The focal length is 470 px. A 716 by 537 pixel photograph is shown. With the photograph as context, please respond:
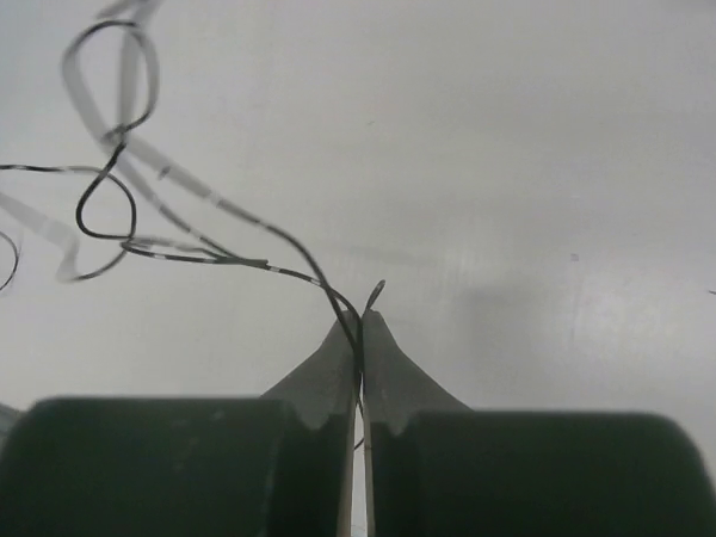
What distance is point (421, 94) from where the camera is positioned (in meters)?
0.290

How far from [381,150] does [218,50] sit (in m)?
0.152

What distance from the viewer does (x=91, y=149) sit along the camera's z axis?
1.249 feet

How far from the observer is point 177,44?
0.356 meters

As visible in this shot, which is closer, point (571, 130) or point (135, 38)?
point (571, 130)

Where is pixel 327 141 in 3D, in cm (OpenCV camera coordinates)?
(-2.0, -8.4, 31.0)

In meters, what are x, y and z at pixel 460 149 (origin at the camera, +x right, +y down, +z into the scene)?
(0.062, -0.072, 0.281)

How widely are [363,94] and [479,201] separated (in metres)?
0.104

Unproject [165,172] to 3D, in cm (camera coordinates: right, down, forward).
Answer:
(-14.6, -7.3, 35.4)

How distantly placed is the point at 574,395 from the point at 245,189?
0.248 m

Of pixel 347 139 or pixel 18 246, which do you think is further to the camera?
pixel 18 246

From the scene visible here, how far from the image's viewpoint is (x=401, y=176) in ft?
0.960

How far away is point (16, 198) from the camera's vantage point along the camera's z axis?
1.339 ft

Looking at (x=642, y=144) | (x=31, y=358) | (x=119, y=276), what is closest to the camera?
(x=642, y=144)

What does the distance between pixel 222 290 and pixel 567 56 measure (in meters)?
0.265

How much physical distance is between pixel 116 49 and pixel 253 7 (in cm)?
12.8

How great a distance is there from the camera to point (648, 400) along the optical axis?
0.242 m

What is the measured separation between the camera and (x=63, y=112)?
393mm

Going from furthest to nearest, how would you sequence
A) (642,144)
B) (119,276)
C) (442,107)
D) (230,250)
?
1. (119,276)
2. (230,250)
3. (442,107)
4. (642,144)

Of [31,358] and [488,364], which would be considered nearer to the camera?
[488,364]

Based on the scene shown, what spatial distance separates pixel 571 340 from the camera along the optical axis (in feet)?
0.840

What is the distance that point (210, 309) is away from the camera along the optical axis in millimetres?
335

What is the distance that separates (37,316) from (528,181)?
0.402 metres
